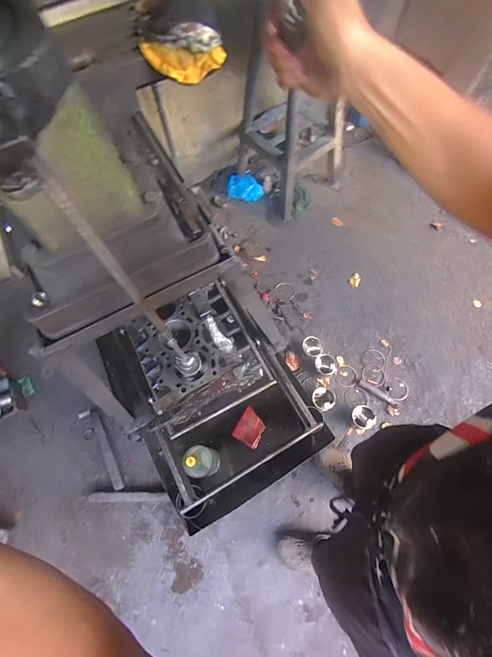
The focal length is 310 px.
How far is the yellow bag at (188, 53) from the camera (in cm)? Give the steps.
Endpoints: (141, 52), (226, 52)
Real size ≈ 16.6 cm
Apparent size = 226 - 141 = 85 px
Depth = focal length × real size / apparent size = 310 × 16.6 / 85 = 60.5 cm
